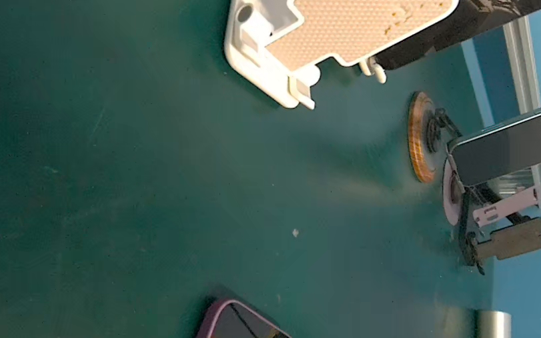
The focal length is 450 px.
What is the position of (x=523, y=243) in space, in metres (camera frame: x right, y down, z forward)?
(0.340, 0.093, 0.579)

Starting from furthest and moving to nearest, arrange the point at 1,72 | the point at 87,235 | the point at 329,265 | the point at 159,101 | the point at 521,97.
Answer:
the point at 521,97 > the point at 329,265 > the point at 159,101 > the point at 87,235 > the point at 1,72

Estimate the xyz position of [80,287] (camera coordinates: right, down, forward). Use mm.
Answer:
(-65, 38, 161)

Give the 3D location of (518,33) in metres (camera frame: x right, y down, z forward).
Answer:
(0.340, -0.172, 0.585)

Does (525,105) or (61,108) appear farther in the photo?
(525,105)

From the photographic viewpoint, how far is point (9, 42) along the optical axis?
145mm

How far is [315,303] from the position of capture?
0.283m

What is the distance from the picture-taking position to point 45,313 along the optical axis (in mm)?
151

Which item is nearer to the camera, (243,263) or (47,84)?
(47,84)

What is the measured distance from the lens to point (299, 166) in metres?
0.276

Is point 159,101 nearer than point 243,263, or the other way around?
point 159,101

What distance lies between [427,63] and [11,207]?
45.1 centimetres

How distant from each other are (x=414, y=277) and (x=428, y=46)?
0.701 feet

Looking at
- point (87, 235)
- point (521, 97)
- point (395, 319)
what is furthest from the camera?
point (521, 97)

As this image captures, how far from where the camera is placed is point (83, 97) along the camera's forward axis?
16.4 cm

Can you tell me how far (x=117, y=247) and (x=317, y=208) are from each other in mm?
147

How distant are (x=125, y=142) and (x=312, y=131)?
14.1cm

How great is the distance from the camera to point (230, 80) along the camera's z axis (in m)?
0.228

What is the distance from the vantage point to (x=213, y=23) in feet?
0.723

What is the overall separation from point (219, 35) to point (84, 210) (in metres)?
0.104

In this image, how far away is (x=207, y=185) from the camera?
21.2 cm

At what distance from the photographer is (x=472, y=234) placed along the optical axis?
58.7cm

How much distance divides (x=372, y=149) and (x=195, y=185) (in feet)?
0.651
